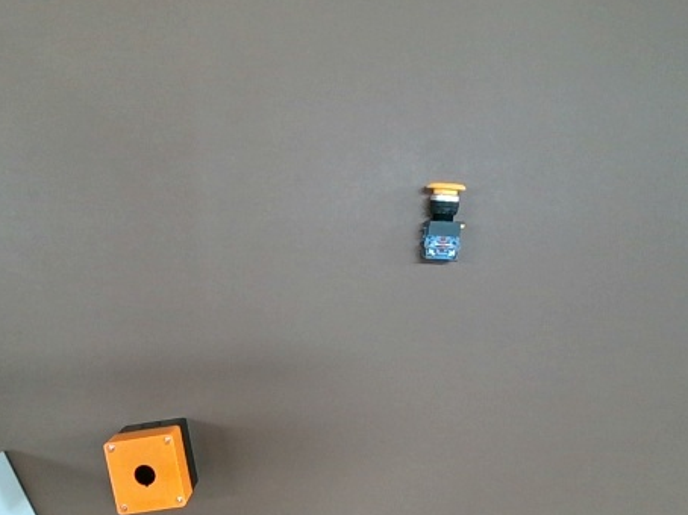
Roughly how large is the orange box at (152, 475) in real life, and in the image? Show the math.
Physical span ≈ 8.8 cm
Opposite edges: (143, 425), (159, 509)
Span in pixels = √((159 - 143)² + (509 - 425)²) = 86 px
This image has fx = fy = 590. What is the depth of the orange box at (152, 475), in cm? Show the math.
Distance = focal length × physical span / span in pixels = 590 × 8.8 / 86 = 60.4 cm
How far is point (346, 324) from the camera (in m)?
0.627
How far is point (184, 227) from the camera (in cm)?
61.8
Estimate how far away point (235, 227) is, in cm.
61.7
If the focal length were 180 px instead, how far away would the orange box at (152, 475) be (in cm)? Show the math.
Distance = focal length × physical span / span in pixels = 180 × 8.8 / 86 = 18.4 cm
